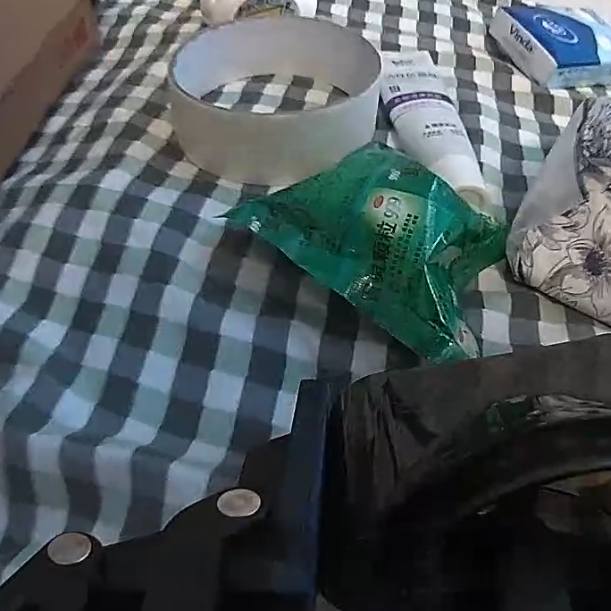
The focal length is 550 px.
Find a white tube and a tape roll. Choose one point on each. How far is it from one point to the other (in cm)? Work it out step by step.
White tube: pixel (416, 95), depth ≈ 21.8 cm
Tape roll: pixel (282, 146), depth ≈ 18.0 cm
Difference in the image plane ≈ 5.8 cm
Depth difference = 21.8 − 18.0 = 3.8 cm
Distance = √(difference in the image plane² + depth difference²) = √(5.8² + 3.8²) = 6.9 cm
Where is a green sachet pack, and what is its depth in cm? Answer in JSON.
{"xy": [372, 228], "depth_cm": 14.5}
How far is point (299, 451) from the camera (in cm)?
8.7
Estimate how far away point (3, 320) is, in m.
0.141
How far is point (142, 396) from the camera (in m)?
0.135
